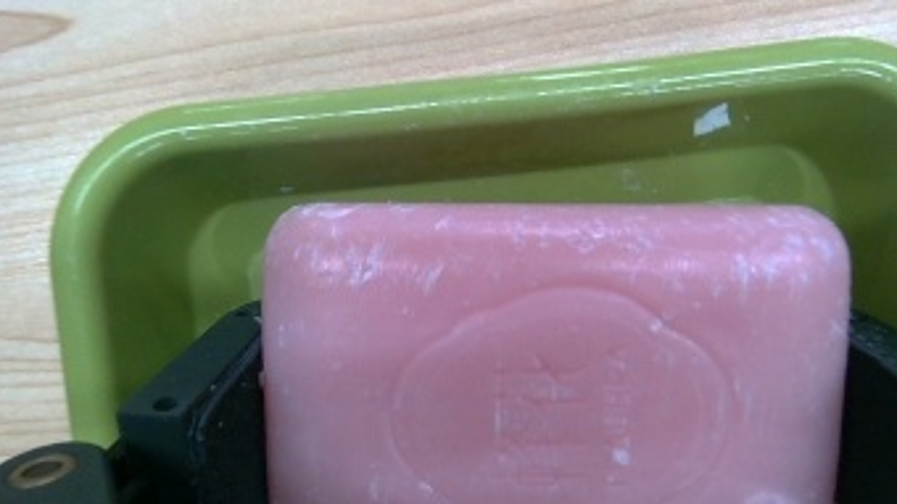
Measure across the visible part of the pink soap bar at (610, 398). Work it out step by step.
Real size ≈ 7.1 cm
Edges: (267, 398), (840, 398)
Size in pixels = 840 − 267 = 573 px
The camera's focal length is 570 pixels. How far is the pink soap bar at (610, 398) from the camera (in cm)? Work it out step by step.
Depth = focal length × real size / size in pixels = 570 × 7.1 / 573 = 7.1 cm
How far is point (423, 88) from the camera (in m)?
0.08
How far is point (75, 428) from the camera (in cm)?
7.8
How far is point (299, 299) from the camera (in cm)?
6.7
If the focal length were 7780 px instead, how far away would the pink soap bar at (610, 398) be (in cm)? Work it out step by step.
Depth = focal length × real size / size in pixels = 7780 × 7.1 / 573 = 96.4 cm
